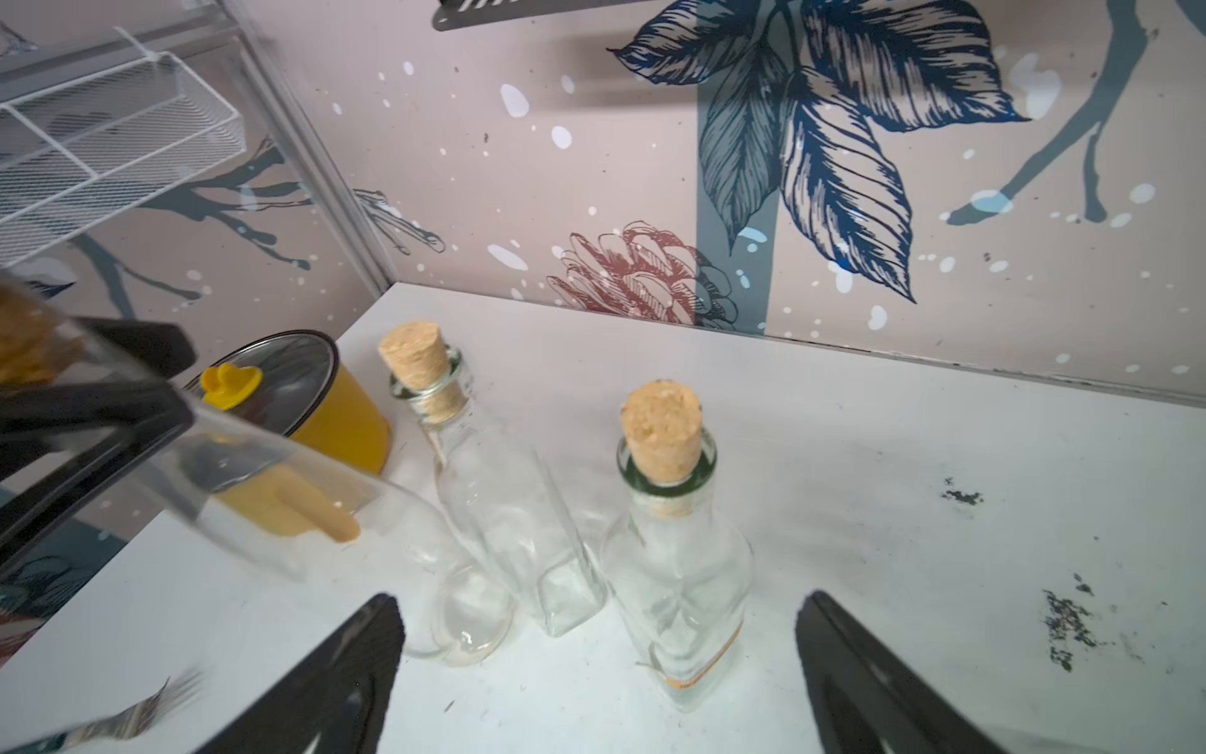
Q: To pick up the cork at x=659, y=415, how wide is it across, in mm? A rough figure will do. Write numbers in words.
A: twenty-one millimetres
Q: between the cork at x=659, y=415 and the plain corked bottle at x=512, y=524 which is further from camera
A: the plain corked bottle
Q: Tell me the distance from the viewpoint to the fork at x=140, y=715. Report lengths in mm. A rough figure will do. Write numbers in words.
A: three hundred forty-five millimetres
